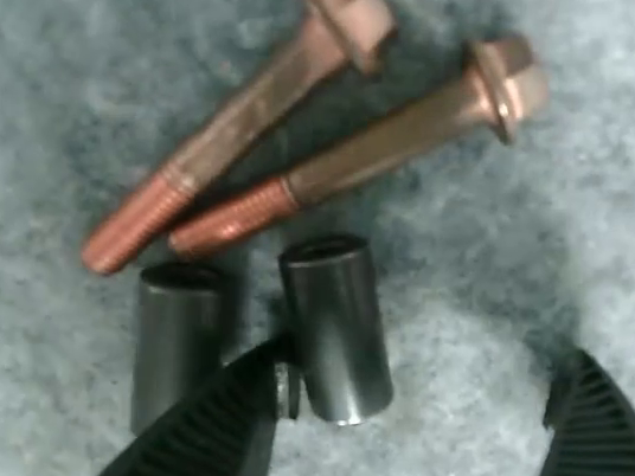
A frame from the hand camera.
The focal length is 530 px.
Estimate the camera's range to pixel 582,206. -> 4.1 inches
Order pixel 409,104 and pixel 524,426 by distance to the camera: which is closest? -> pixel 409,104
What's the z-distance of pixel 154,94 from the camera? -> 4.1 inches
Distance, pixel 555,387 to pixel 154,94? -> 3.9 inches
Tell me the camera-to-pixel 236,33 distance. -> 3.9 inches
